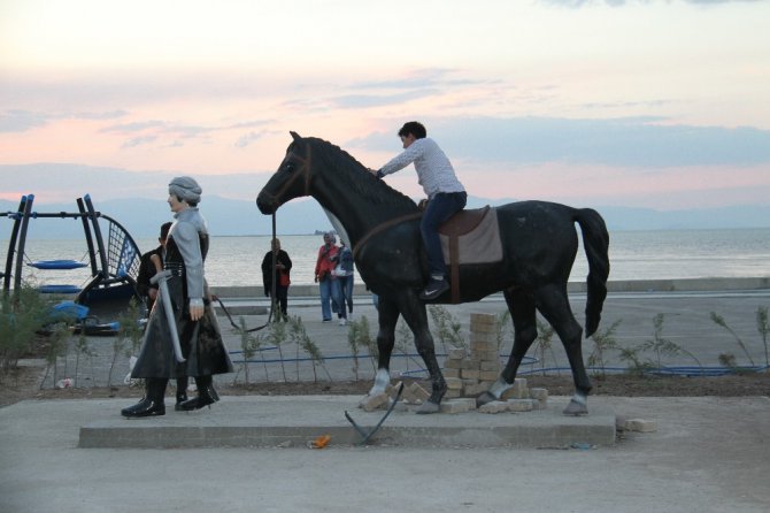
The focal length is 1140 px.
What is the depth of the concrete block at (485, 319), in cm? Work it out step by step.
Edges: (470, 319), (496, 319)
True span ≈ 23.9 cm
Span in the image = 496 - 470 = 26 px
Depth = focal length × true span / span in the image = 1140 × 23.9 / 26 = 1047.9 cm
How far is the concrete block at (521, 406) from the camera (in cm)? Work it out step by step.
Edges: (506, 406), (533, 404)
True span ≈ 22.3 cm
Span in the image = √((533 - 506)² + (406 - 404)²) = 27 px
Depth = focal length × true span / span in the image = 1140 × 22.3 / 27 = 941.6 cm
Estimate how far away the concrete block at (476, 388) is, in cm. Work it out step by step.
Edges: (463, 388), (490, 385)
True span ≈ 24.0 cm
Span in the image = √((490 - 463)² + (388 - 385)²) = 27 px
Depth = focal length × true span / span in the image = 1140 × 24.0 / 27 = 1013.3 cm
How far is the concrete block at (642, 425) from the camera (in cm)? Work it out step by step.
Edges: (625, 424), (656, 427)
True span ≈ 25.2 cm
Span in the image = √((656 - 625)² + (427 - 424)²) = 31 px
Depth = focal length × true span / span in the image = 1140 × 25.2 / 31 = 926.7 cm
